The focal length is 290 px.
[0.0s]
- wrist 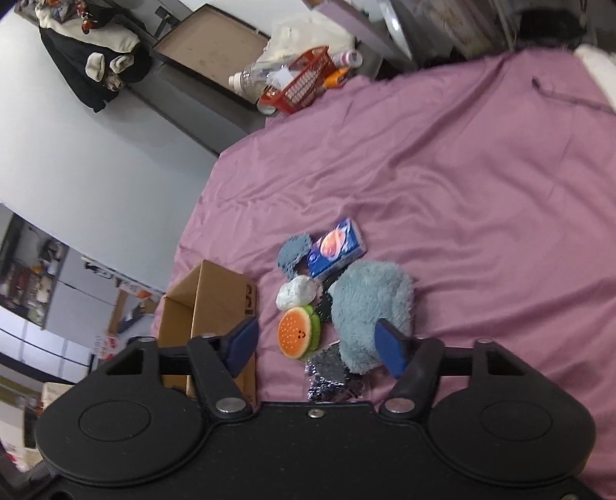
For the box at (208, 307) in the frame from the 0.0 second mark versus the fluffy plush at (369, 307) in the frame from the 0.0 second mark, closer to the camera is the fluffy plush.
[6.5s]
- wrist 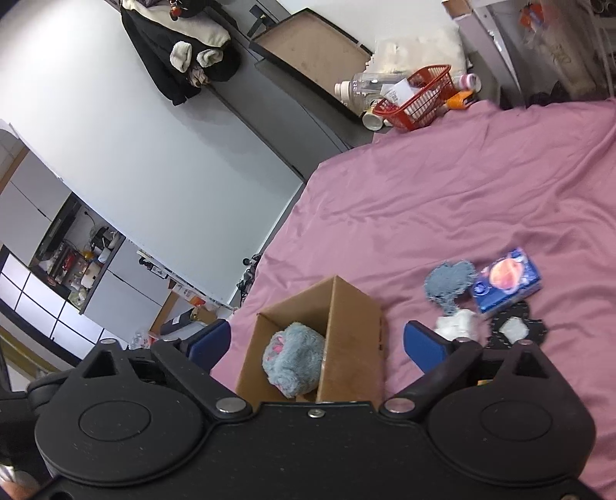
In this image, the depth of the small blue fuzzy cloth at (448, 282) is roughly 10.9 inches.
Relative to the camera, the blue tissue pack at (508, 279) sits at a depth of 9.0 inches.
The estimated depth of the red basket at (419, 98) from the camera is 20.2 inches.
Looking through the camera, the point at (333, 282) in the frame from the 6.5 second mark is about 12.5 inches away.
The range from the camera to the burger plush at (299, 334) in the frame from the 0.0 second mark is 11.5 inches.
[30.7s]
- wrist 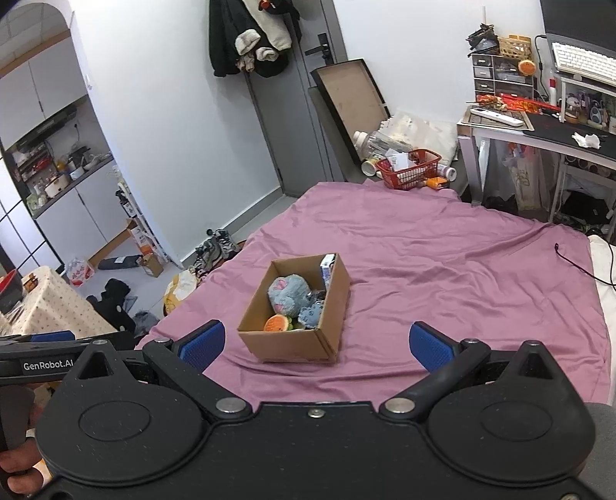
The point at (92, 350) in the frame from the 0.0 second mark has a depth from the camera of 72.2 inches.
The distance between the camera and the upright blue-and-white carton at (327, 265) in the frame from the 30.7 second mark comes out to 20.4 inches.
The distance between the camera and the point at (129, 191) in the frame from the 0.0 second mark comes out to 51.5 inches.
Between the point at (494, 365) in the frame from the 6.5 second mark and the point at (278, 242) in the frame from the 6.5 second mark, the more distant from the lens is the point at (278, 242) in the frame from the 6.5 second mark.
